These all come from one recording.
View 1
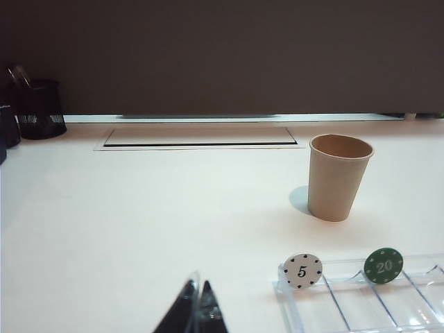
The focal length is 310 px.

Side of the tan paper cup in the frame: right.
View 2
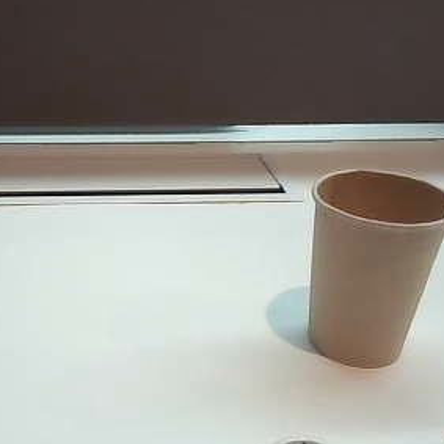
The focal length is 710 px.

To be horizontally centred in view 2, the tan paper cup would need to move left.
